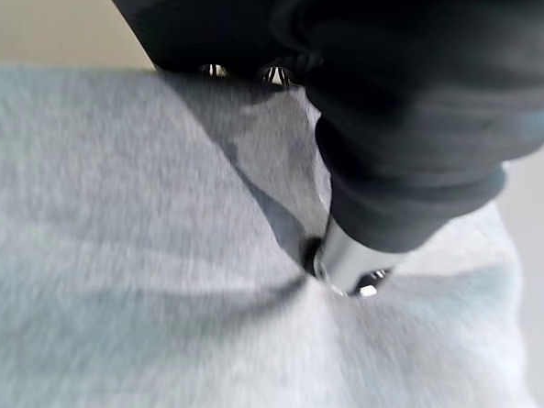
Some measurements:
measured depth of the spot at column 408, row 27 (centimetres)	5
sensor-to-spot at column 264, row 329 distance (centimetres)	10
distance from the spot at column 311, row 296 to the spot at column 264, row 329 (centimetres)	2
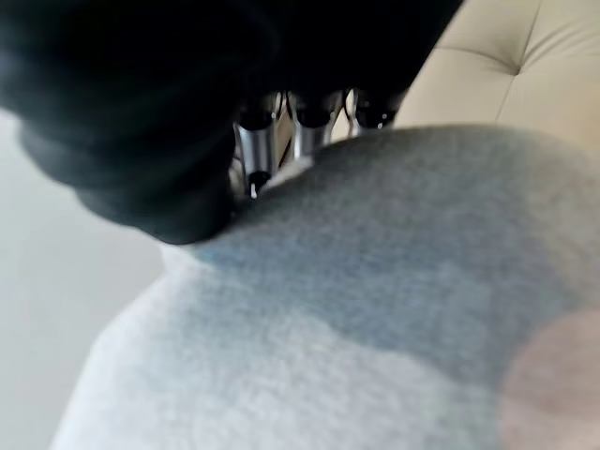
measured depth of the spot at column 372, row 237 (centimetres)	8
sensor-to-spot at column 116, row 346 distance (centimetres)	8
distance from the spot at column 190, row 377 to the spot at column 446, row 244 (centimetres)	8
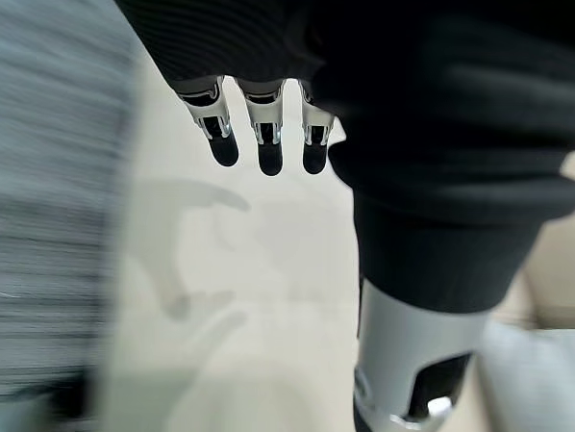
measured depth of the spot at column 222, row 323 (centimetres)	26
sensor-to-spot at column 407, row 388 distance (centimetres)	8
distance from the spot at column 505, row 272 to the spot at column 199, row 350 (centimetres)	24
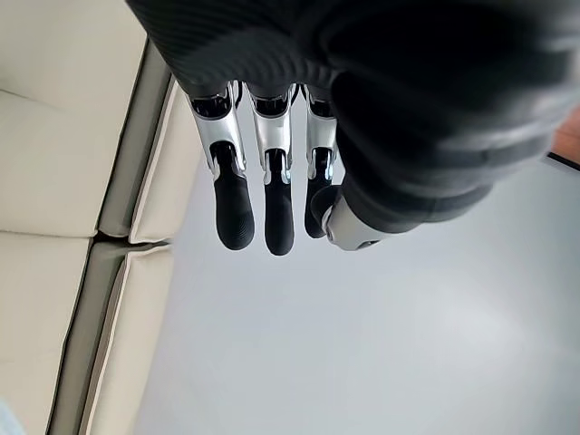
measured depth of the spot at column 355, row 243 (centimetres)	10
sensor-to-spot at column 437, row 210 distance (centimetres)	7
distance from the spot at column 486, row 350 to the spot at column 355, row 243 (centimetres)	104
